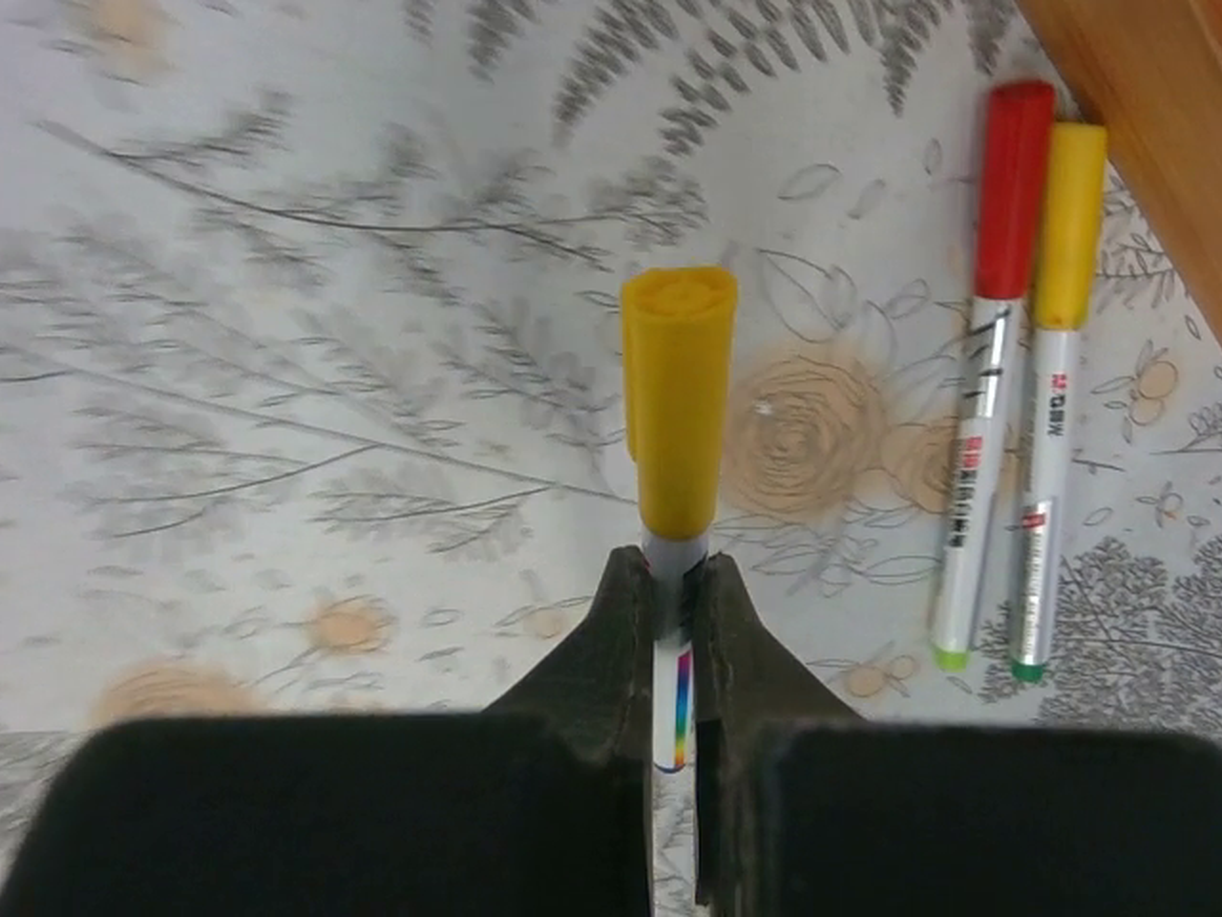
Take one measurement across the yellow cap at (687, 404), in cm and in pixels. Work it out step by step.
True span ≈ 1.2 cm
Opposite edges: (627, 404), (724, 404)
Span in pixels = 724 − 627 = 97 px
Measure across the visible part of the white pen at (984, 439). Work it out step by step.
True span ≈ 13.9 cm
Opposite edges: (959, 669), (1024, 82)
Span in pixels = √((1024 − 959)² + (669 − 82)²) = 591 px
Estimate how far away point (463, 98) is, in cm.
15.5
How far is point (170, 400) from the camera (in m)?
0.174
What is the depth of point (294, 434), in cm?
18.0
